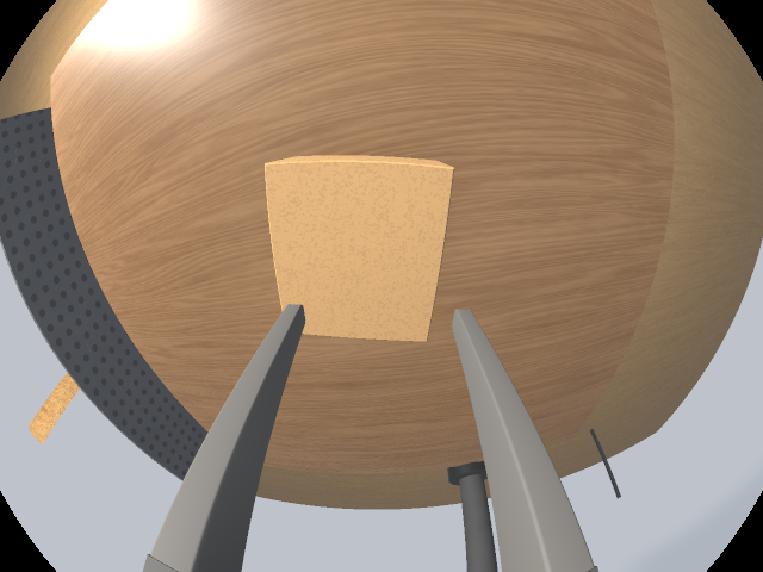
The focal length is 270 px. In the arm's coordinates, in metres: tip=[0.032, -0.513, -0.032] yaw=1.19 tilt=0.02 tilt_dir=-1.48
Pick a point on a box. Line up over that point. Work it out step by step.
Box: pixel (359, 242)
Where the gripper would land: (382, 265)
Error right in the picture: about -0.013 m
Error up in the picture: about 0.013 m
Picture right, in the arm's axes = (cos(yaw), sin(yaw)) = (cos(1.19), sin(1.19)) = (0.372, 0.928)
Picture up, in the arm's axes = (-sin(yaw), cos(yaw)) = (-0.928, 0.372)
Move = error right * picture right + error up * picture up = -0.013 * (0.372, 0.928) + 0.013 * (-0.928, 0.372) = (-0.017, -0.007) m
Goal = tip + move = (0.032, -0.513) + (-0.017, -0.007) = (0.015, -0.520) m
Distance to move = sqrt((-0.017)^2 + (-0.007)^2) = 0.018 m
Lined up to begin with (within 0.02 m)? 0.018 < 0.02, so yes
